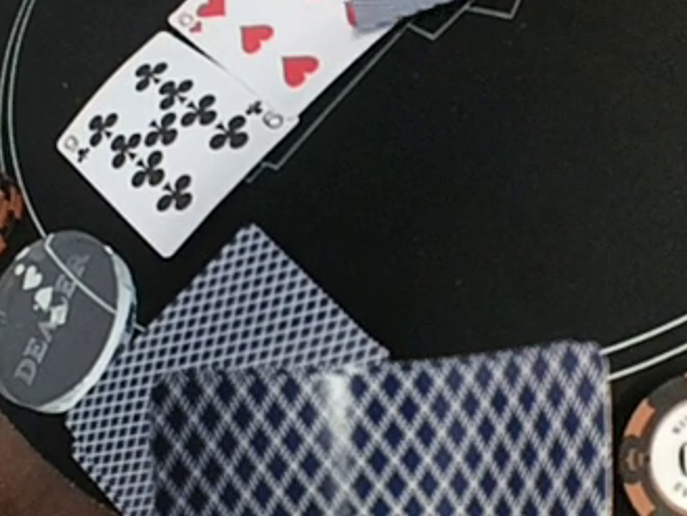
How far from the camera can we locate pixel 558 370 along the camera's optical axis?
0.214 feet

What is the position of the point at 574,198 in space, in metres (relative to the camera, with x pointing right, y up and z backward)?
(0.062, 0.016, -0.182)

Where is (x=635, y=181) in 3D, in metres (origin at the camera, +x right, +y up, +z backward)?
(0.078, 0.021, -0.178)

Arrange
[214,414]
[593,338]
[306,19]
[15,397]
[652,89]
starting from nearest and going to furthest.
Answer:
[214,414] → [593,338] → [652,89] → [15,397] → [306,19]

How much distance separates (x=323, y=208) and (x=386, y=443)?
15.0cm

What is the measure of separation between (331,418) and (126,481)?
15.2cm

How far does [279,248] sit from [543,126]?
0.084 metres

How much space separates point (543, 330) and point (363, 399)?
0.397 ft

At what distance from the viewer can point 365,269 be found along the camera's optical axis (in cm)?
19.4

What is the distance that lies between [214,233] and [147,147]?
4.8 cm

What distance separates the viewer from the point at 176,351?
199 millimetres

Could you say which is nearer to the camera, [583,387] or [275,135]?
[583,387]

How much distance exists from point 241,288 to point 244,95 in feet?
0.235

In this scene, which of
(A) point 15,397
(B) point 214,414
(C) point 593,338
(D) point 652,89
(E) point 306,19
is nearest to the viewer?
(B) point 214,414

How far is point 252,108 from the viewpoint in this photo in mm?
230

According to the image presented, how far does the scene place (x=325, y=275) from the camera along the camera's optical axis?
19.7cm

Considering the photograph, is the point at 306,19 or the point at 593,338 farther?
the point at 306,19

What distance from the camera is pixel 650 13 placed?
19.7 centimetres

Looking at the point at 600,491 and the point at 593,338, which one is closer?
the point at 600,491

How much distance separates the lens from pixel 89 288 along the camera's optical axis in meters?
0.215

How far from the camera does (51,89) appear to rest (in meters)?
0.274

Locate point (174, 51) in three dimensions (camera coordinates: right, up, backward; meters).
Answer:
(-0.064, 0.078, -0.255)

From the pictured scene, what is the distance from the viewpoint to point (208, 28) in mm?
253
